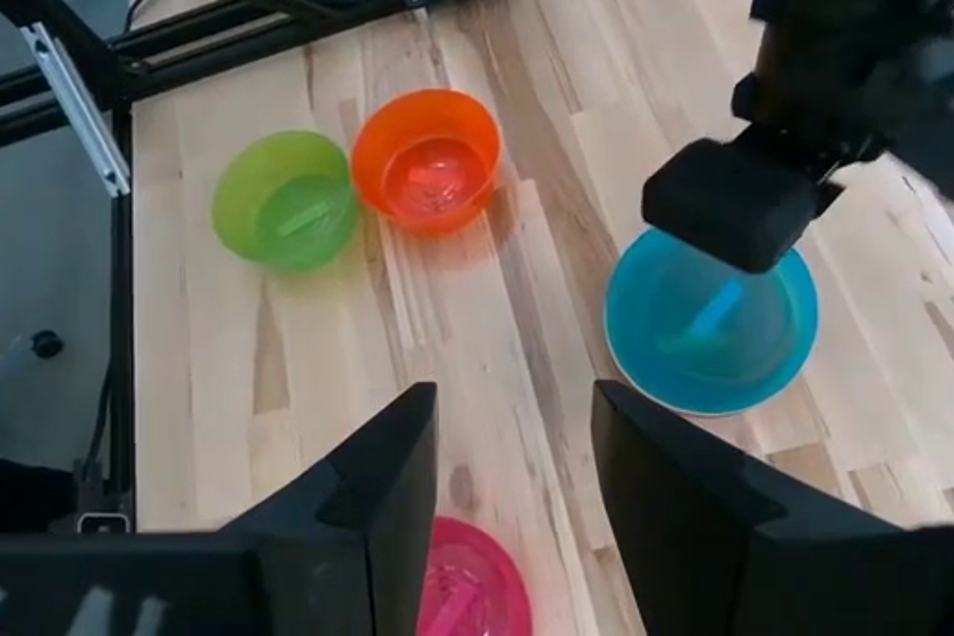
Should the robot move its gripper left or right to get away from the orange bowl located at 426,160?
Right.
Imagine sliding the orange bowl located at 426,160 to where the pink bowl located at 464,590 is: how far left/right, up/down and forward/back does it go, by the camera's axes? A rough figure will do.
Right 3 cm, down 31 cm, back 12 cm.
